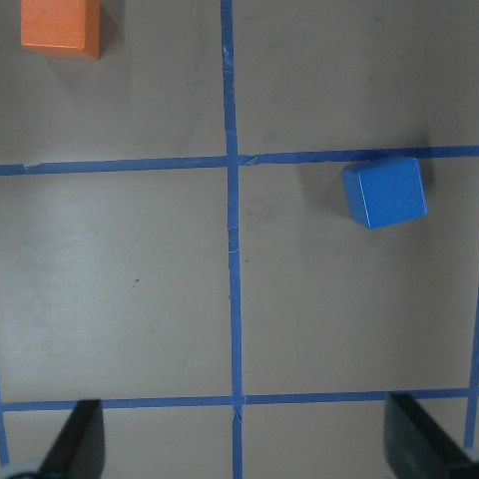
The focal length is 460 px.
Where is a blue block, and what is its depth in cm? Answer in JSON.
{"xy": [385, 192], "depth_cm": 37.2}
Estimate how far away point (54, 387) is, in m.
0.467
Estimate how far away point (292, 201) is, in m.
0.426
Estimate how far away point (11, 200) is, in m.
0.429
